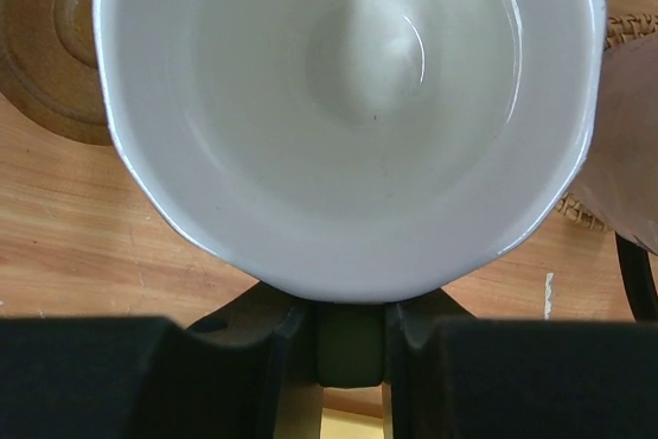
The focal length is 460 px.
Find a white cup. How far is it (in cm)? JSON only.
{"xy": [351, 84], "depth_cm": 11.1}
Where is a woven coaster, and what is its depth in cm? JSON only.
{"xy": [623, 29], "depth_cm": 20.5}
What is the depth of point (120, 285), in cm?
22.8
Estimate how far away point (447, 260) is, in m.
0.081
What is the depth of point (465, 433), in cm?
2.9
